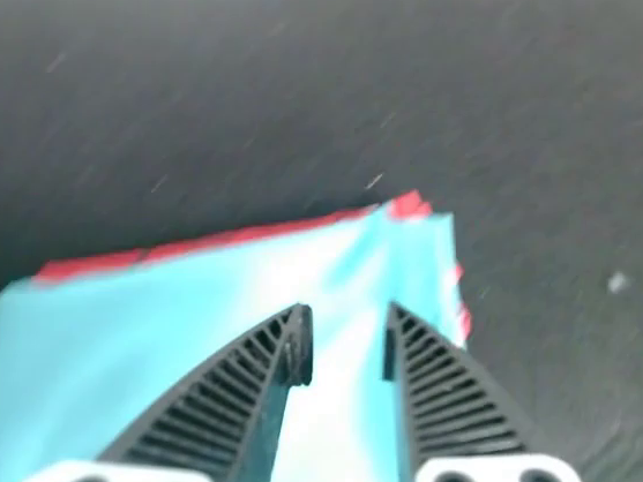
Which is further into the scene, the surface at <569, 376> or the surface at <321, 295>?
surface at <569, 376>

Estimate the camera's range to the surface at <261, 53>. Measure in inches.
10.8

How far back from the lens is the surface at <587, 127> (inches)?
10.9

